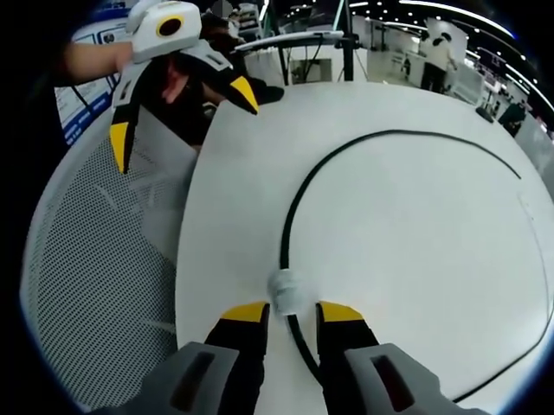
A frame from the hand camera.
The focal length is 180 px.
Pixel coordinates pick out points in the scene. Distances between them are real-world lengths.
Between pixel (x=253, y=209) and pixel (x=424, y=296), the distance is 18.1 centimeters.
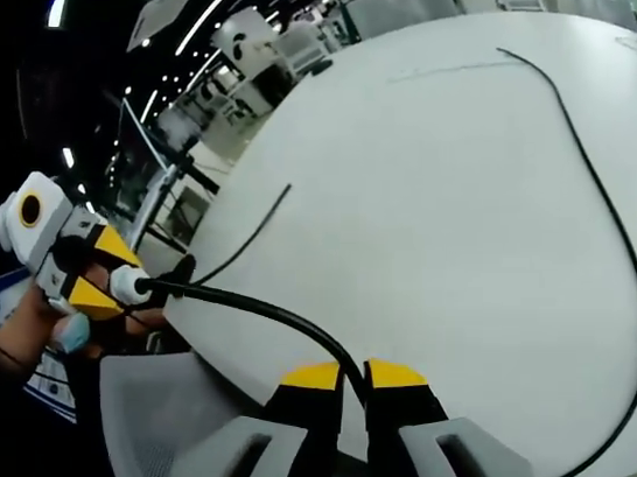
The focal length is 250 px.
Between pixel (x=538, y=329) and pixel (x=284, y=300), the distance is 25.2 centimeters.
